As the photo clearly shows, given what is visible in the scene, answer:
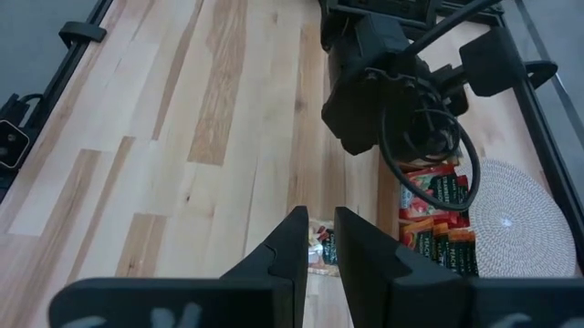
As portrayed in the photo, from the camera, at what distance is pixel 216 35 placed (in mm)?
490

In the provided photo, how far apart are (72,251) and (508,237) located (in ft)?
1.736

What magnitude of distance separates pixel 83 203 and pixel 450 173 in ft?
1.393

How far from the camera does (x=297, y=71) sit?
48.0 cm

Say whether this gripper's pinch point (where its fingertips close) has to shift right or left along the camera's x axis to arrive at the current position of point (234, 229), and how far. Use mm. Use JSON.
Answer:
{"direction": "left", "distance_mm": 79}

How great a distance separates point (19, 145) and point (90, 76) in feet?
0.436

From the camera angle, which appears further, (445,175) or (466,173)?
(466,173)

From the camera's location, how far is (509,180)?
1.427ft

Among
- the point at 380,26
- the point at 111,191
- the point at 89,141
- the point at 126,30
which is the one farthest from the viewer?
the point at 126,30

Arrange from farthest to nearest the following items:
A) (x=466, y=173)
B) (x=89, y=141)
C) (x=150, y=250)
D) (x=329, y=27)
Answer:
1. (x=466, y=173)
2. (x=89, y=141)
3. (x=150, y=250)
4. (x=329, y=27)

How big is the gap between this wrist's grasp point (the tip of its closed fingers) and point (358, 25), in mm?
175

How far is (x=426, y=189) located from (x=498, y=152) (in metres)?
0.212

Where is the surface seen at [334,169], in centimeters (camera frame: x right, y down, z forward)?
(5.7, 0.5, 40.8)

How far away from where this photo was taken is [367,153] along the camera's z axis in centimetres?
42.8

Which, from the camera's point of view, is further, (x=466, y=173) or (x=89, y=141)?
(x=466, y=173)

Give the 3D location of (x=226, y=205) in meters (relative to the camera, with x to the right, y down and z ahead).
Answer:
(-0.081, 0.048, 0.362)

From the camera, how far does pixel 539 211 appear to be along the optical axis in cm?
41.7

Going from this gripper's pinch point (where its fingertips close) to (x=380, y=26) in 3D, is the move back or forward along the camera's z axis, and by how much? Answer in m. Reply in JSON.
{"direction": "forward", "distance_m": 0.102}

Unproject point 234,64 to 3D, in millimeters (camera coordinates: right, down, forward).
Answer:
(-93, -161, 467)

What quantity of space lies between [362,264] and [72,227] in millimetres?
363

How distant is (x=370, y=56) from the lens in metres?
0.194

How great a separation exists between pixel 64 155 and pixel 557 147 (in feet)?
2.313

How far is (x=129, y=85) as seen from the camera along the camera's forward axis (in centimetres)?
41.8

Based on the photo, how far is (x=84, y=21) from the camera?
45.8cm

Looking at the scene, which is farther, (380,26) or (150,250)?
(150,250)

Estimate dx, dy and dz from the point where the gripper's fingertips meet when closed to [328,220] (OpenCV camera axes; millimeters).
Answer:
(34, 49, 265)

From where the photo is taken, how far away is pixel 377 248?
0.073 meters
